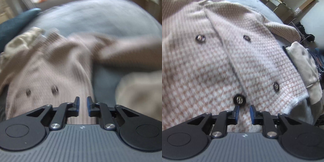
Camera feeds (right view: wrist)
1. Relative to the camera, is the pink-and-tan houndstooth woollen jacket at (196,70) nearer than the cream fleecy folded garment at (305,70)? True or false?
true
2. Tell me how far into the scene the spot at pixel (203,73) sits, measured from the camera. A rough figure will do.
about 18 centimetres
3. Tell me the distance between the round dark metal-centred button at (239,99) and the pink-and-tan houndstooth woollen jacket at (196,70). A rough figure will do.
about 11 centimetres
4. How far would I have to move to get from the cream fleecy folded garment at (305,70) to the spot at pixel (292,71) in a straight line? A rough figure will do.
about 11 centimetres
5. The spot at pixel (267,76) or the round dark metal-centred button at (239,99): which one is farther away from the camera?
the spot at pixel (267,76)
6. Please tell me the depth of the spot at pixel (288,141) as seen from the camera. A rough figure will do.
about 5 centimetres
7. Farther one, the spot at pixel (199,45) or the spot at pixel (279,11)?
the spot at pixel (279,11)
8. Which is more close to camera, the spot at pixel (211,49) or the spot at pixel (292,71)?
the spot at pixel (211,49)
